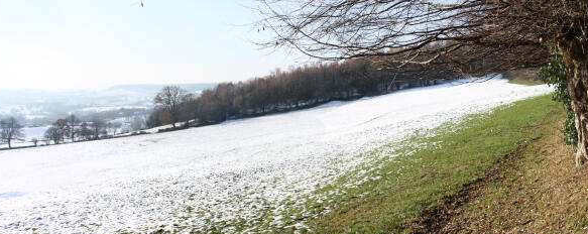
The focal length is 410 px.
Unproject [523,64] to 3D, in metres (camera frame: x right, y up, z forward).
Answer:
(5.11, 1.17, 8.65)

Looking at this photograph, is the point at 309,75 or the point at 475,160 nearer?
the point at 475,160

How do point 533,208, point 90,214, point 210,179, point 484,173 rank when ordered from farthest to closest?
point 210,179, point 90,214, point 484,173, point 533,208

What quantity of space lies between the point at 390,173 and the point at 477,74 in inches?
269

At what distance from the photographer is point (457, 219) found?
26.1 feet

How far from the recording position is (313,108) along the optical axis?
71.9m

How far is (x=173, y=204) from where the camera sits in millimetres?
15587

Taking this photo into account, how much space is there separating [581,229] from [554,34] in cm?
310

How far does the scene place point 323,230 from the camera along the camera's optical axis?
923cm

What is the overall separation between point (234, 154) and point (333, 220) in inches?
878

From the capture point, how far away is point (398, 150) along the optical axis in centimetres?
1842

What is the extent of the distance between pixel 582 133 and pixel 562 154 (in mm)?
2247

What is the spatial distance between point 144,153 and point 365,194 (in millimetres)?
37183

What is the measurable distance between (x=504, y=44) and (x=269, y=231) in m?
6.60

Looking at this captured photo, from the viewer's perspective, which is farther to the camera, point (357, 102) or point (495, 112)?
point (357, 102)

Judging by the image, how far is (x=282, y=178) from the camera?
17.6 m

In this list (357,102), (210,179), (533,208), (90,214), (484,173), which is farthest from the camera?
(357,102)

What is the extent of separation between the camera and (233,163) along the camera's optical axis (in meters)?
26.3

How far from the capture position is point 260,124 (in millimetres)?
60167

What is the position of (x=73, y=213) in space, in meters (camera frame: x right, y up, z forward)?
(-8.41, -3.70, 16.55)

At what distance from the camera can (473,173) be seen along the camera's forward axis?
36.0 ft

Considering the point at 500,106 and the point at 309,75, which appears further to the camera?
the point at 309,75

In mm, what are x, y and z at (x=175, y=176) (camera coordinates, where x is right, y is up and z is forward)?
(-6800, -3458, 24701)
